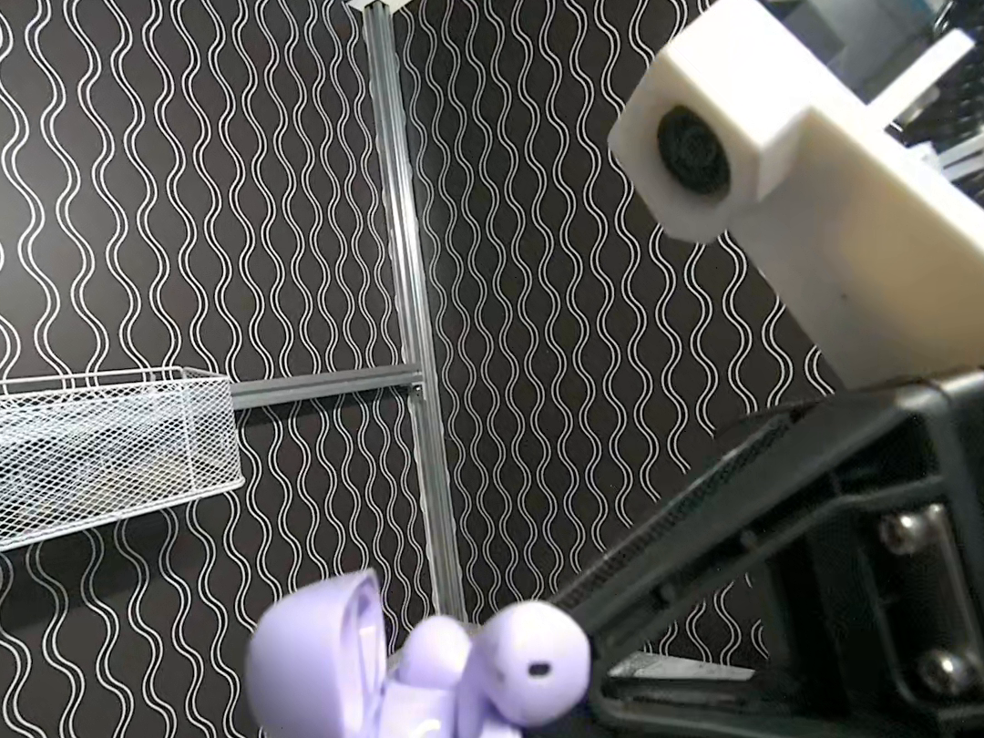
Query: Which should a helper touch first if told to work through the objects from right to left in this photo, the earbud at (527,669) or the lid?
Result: the earbud
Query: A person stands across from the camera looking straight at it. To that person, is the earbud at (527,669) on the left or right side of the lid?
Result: left
